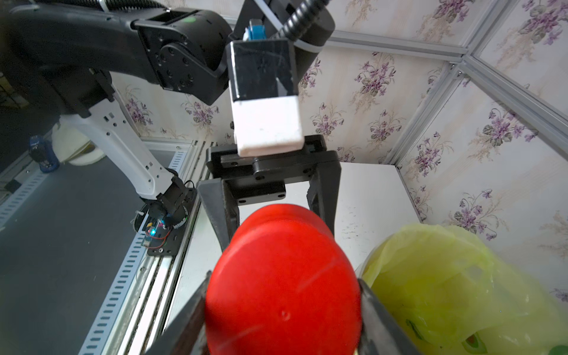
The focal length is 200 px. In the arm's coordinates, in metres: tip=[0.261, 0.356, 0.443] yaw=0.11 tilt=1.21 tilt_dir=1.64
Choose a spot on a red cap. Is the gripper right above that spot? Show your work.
Red cap: pixel (282, 300)
Where the gripper would land: (287, 290)
Gap right in the picture ~ -0.005 m
Gap up in the picture ~ -0.010 m
Picture right, in the arm's axes = (cos(yaw), sin(yaw)) = (cos(0.11), sin(0.11)) = (0.994, 0.110)
Picture up, in the arm's axes = (-sin(yaw), cos(yaw)) = (-0.110, 0.994)
Move = gap right * picture right + gap up * picture up = -0.005 * (0.994, 0.110) + (-0.010) * (-0.110, 0.994) = (-0.004, -0.010) m
Target = tip + move = (0.261, 0.356) + (-0.004, -0.010) = (0.257, 0.346) m
Length of the move = sqrt((-0.004)**2 + (-0.010)**2) = 0.011 m
Lined up (within 0.02 m)? 0.011 < 0.02, so yes
